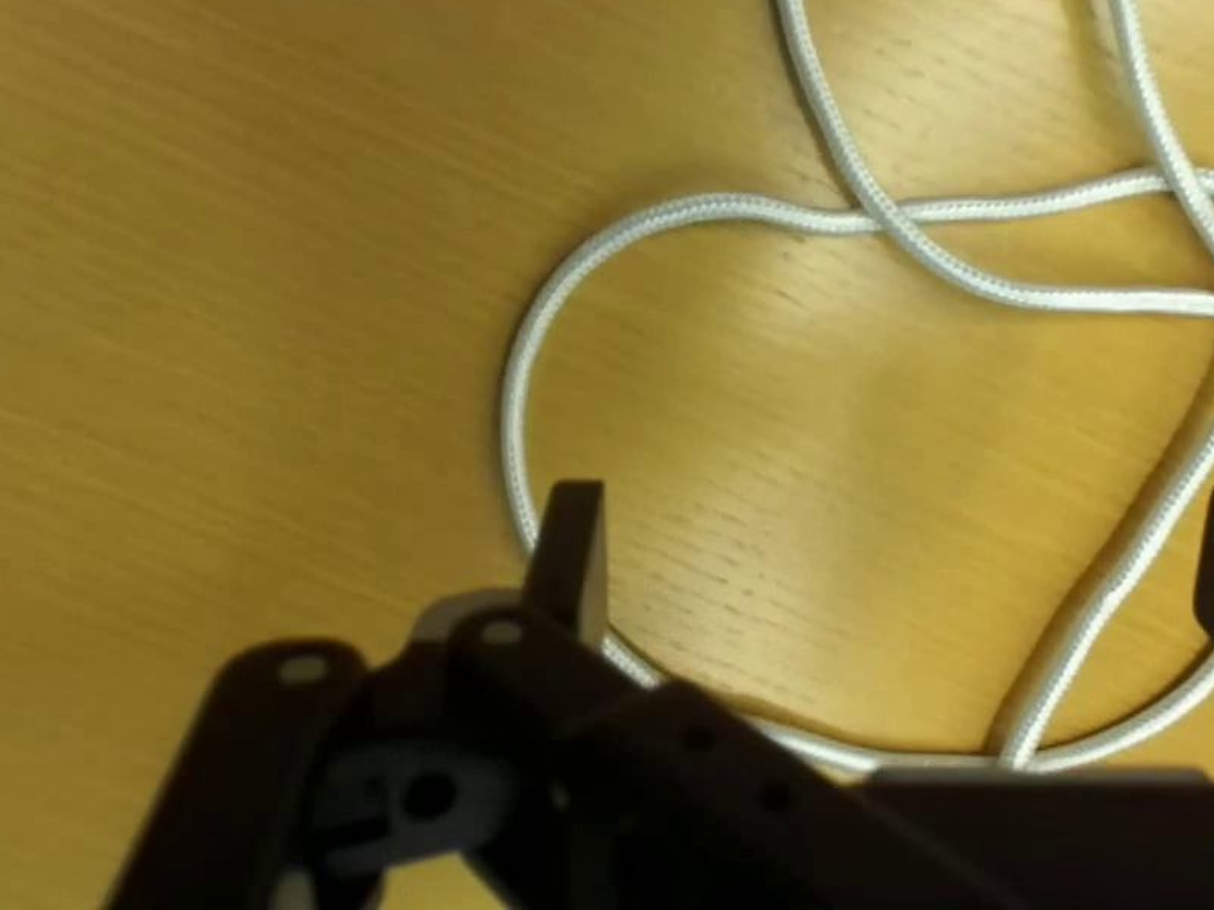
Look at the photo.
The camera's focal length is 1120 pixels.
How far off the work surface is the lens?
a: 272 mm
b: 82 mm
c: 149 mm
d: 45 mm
a: 272 mm
